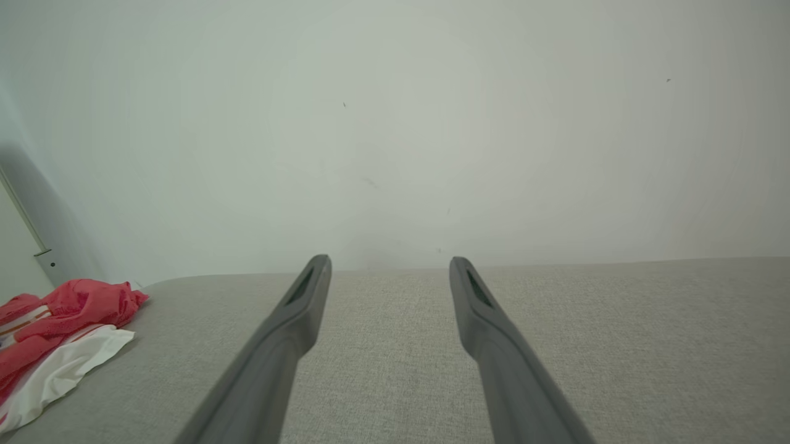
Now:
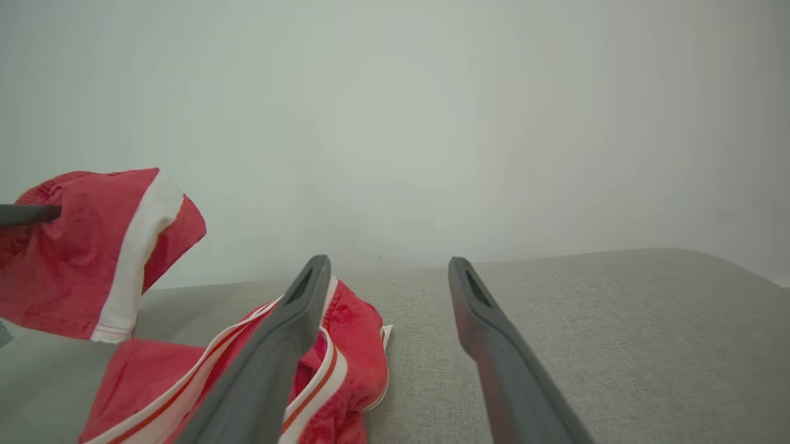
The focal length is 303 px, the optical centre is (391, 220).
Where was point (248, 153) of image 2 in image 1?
[305, 139]
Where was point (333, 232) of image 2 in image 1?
[387, 223]
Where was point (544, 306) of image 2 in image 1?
[654, 324]
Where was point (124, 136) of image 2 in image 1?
[189, 122]
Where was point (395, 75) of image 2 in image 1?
[463, 53]
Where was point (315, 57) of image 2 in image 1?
[377, 35]
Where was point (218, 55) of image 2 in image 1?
[278, 37]
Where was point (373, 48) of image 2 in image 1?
[440, 23]
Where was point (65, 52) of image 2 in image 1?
[133, 39]
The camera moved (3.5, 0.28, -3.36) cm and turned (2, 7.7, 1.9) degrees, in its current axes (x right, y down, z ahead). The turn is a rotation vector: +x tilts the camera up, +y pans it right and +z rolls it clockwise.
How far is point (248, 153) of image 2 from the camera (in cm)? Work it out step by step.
In image 1: (305, 139)
Lens distortion: small
With the camera's turn undone = (305, 139) rotated by (-2, -7.7, -1.9) degrees = (257, 150)
Shift in x = 257 − 248 = 9 px, too small to triangulate
Depth ≈ 63.7 cm
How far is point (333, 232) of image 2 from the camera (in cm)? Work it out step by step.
In image 1: (387, 223)
Lens distortion: small
With the camera's turn undone = (387, 223) rotated by (-2, -7.7, -1.9) degrees = (346, 235)
Shift in x = 346 − 333 = 13 px
Pixels from centre = 346 − 391 = -45 px
Depth = (focal length × move right − pixels from centre × move ahead) / shift = (303 × 3.5 − (-45) × (-3.36)) / 13 = (1060.5 − 151.2) / 13 = 909.3 / 13 = 69.9 cm
